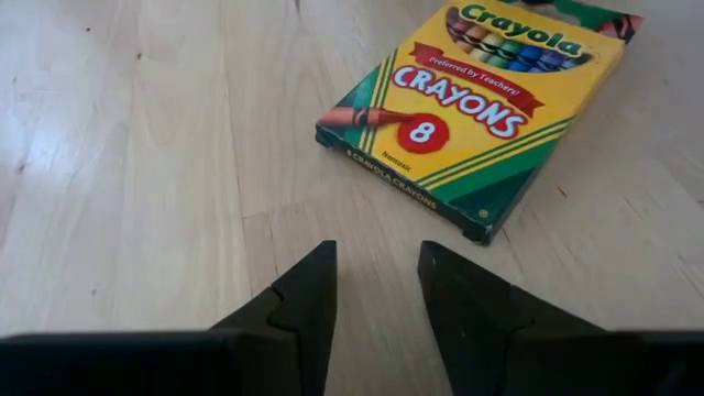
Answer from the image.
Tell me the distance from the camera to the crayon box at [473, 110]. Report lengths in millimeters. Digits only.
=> 122
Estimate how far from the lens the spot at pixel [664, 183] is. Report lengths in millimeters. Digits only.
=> 108
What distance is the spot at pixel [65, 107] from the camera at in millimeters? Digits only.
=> 173
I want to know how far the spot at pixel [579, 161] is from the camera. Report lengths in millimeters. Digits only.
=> 116
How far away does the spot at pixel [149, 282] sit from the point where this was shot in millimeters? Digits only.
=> 121
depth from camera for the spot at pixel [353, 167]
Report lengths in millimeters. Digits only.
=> 132
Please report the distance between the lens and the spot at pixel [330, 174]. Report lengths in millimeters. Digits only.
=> 133
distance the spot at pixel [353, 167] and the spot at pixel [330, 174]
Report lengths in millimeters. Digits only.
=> 9
